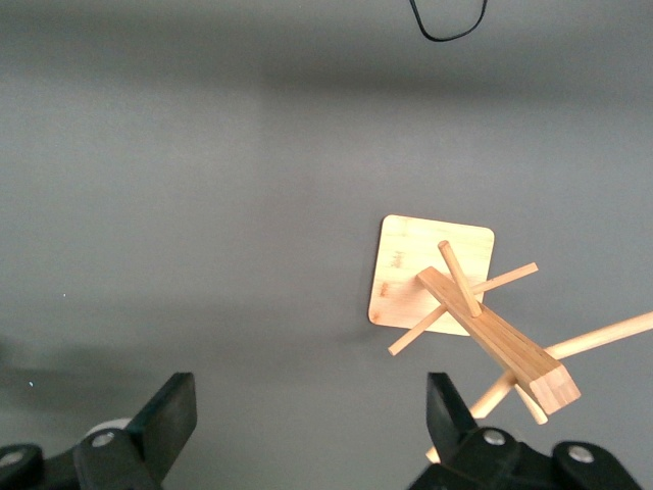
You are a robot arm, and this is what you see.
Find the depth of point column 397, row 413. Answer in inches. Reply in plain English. From where the picture was taken, point column 397, row 413 is about 23.8 in away.
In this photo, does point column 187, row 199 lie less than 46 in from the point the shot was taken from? Yep.
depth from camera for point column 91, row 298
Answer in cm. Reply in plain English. The distance from the camera to point column 91, row 298 is 58.4 cm.
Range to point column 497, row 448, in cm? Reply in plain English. In this image, the depth of point column 497, row 448 is roughly 9.9 cm.
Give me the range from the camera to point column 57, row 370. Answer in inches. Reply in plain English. The camera sees point column 57, row 370 at a depth of 23.5 in.
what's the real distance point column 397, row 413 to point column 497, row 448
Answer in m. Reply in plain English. A straight line from point column 397, row 413 to point column 497, row 448 would be 0.549 m long.
